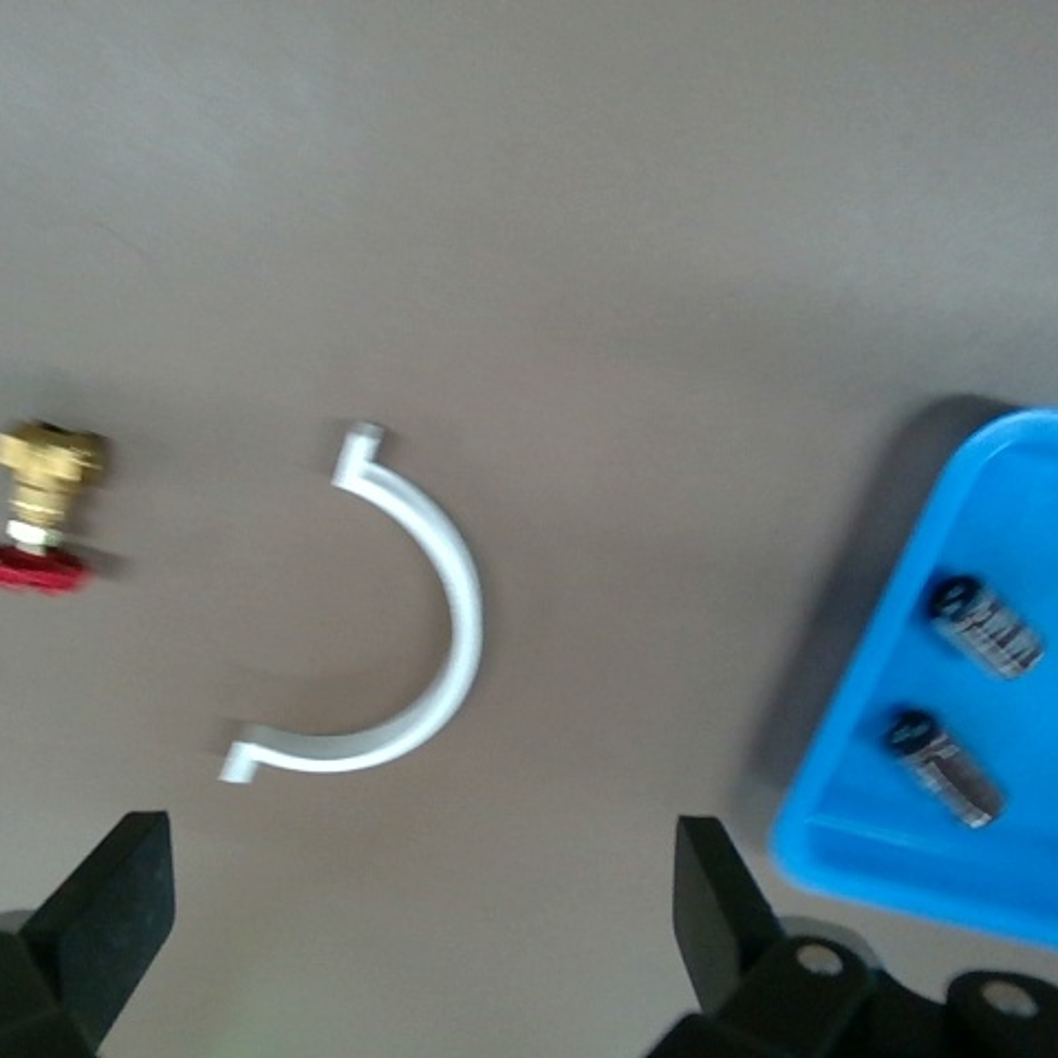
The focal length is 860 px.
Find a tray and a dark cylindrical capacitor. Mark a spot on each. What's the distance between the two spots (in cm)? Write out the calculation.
Tray: pixel (1050, 505), depth: about 39.8 cm
Dark cylindrical capacitor: pixel (970, 616), depth: about 38.6 cm
Offset in the image plane: about 6.8 cm
Depth offset = 39.8 - 38.6 = 1.2 cm
Straight-line distance = sqrt(offset in the image plane^2 + depth offset^2) = sqrt(6.8^2 + 1.2^2) = 6.9 cm
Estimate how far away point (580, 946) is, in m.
0.501
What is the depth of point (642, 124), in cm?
34.7
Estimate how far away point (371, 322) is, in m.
0.378
